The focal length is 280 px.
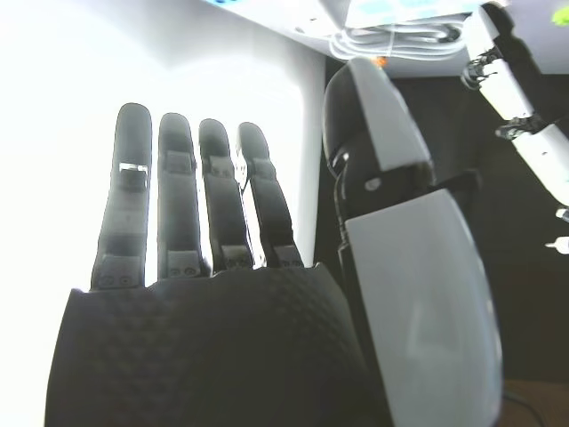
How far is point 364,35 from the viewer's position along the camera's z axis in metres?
0.375

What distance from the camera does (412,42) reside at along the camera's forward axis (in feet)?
1.214

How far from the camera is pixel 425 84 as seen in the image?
0.714 m

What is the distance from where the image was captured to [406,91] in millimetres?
737

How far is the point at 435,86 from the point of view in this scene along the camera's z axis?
0.708m
